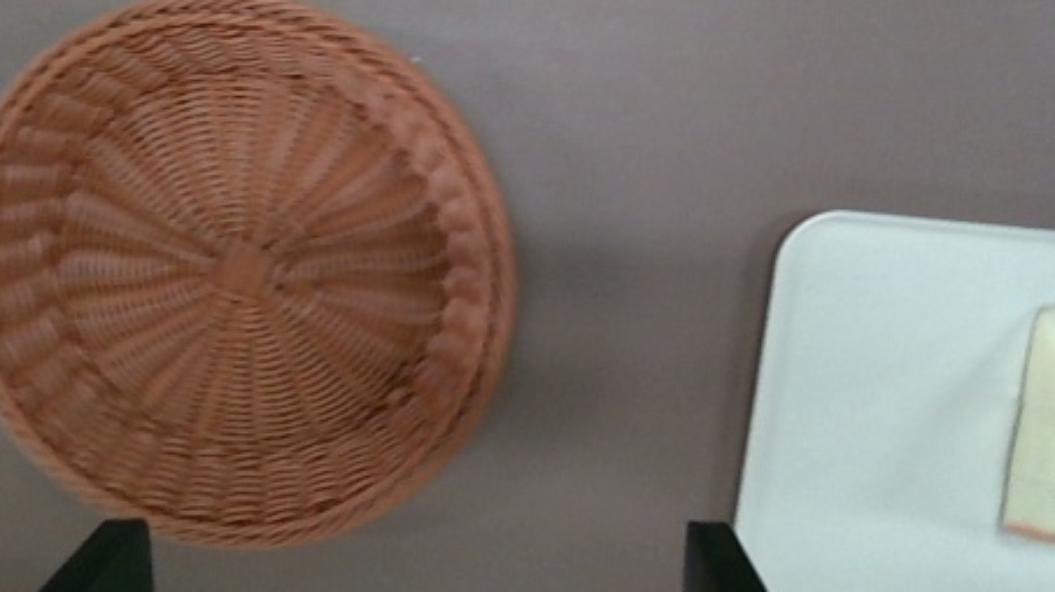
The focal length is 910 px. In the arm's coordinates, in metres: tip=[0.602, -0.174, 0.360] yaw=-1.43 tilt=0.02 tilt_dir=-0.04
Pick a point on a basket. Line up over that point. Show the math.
Basket: at (231, 252)
Going straight down, the gripper lands at: (464, 255)
Error right in the image: about -0.130 m
Error up in the image: about -0.001 m
Image right, in the arm's axes = (cos(yaw), sin(yaw)) = (cos(-1.43), sin(-1.43)) = (0.140, -0.990)
Image up, in the arm's axes = (-sin(yaw), cos(yaw)) = (0.990, 0.140)
Move = error right * image right + error up * image up = -0.130 * (0.140, -0.990) + (-0.001) * (0.990, 0.140) = (-0.019, 0.129) m
Goal = tip + move = (0.602, -0.174) + (-0.019, 0.129) = (0.583, -0.045) m
Distance to move = sqrt((-0.019)^2 + 0.129^2) = 0.130 m
Lined up already (within 0.02 m)? 0.130 >= 0.02, so no
